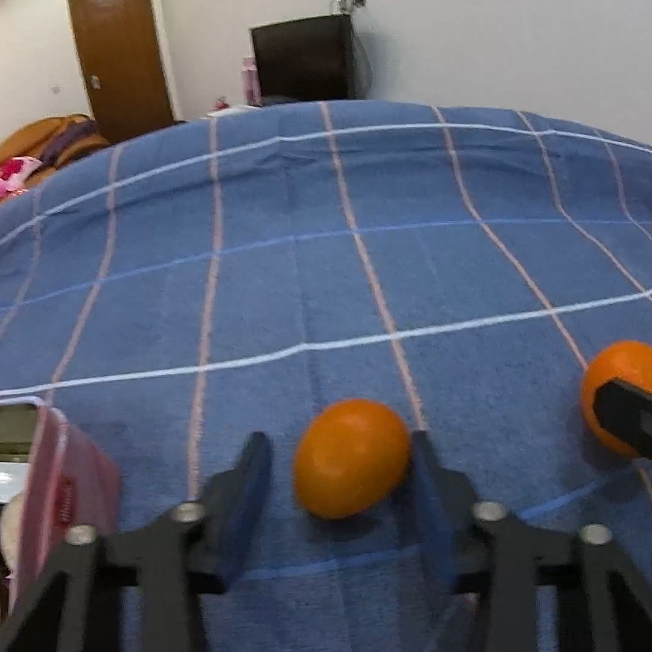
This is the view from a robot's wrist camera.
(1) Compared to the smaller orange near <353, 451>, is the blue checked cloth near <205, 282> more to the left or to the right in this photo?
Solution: left
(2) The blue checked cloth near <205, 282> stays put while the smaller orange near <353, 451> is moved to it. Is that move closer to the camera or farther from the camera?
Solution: farther
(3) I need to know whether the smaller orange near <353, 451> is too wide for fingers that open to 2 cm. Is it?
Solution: yep
